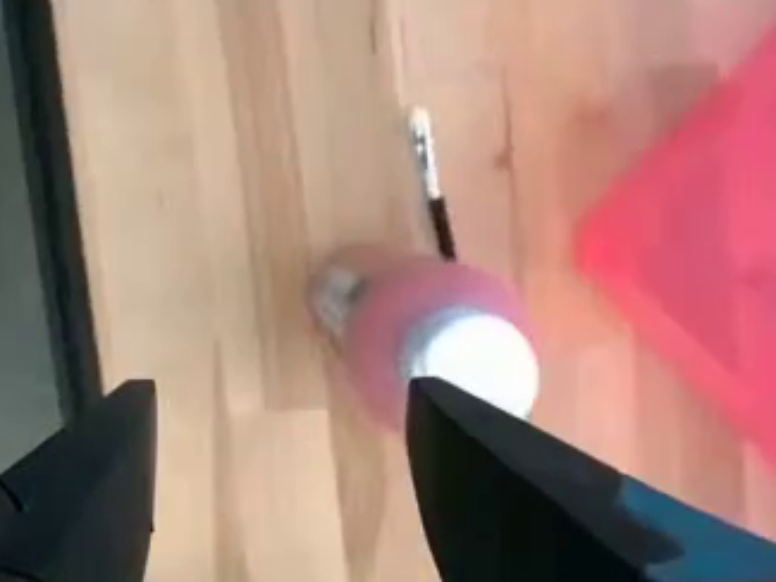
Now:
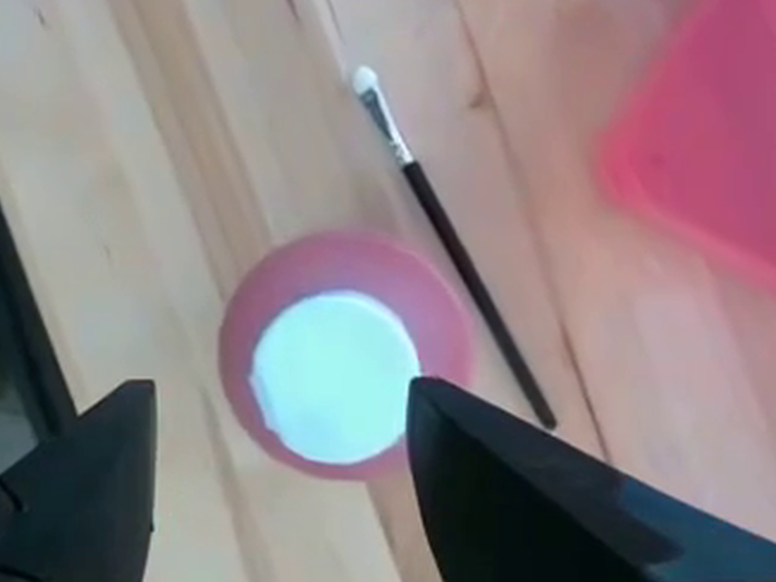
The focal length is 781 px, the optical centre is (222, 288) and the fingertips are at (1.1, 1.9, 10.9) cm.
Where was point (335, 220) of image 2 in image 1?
[364, 228]
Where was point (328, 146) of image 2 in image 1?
[373, 165]
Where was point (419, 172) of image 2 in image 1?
[441, 208]
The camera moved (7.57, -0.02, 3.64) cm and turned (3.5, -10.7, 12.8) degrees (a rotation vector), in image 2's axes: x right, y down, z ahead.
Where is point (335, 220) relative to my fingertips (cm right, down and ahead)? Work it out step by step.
Same point in image 1: (364, 228)
Lens distortion: small
Corrected for the turn = (364, 228) rotated by (-3.5, 10.7, -12.8) degrees = (507, 226)
Shift in x = 507 − 335 = 172 px
Pixels from centre = 507 − 222 = 285 px
Depth = (focal length × move right − pixels from centre × move ahead) / shift = (781 × 7.57 − 285 × 3.64) / 172 = (5912.17 − 1037.4) / 172 = 4874.77 / 172 = 28.3 cm
Right of the camera = (x − centre x) × depth / focal length = (335 − 222) × 28.3 / 781 = 4.1 cm
Down from the camera = (y − centre y) × depth / focal length = (220 − 288) × 28.3 / 781 = -2.5 cm
From the fingertips = (right, down, depth) − fingertips = (4.1, -2.5, 28.3) − (1.1, 1.9, 10.9) = (3.0, -4.4, 17.4) cm
Between the fingers? no
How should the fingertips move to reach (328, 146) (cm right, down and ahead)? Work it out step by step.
Same point in image 1: (373, 165)
Lens distortion: small
Corrected for the turn = (373, 165) rotated by (-3.5, 10.7, -12.8) degrees = (501, 160)
Shift in x = 501 − 328 = 173 px
Pixels from centre = 501 − 222 = 279 px
Depth = (focal length × move right − pixels from centre × move ahead) / shift = (781 × 7.57 − 279 × 3.64) / 173 = (5912.17 − 1015.56) / 173 = 4896.61 / 173 = 28.3 cm
Right of the camera = (x − centre x) × depth / focal length = (328 − 222) × 28.3 / 781 = 3.8 cm
Down from the camera = (y − centre y) × depth / focal length = (146 − 288) × 28.3 / 781 = -5.1 cm
From the fingertips = (right, down, depth) − fingertips = (3.8, -5.1, 28.3) − (1.1, 1.9, 10.9) = (2.7, -7.0, 17.4) cm
Between the fingers? no
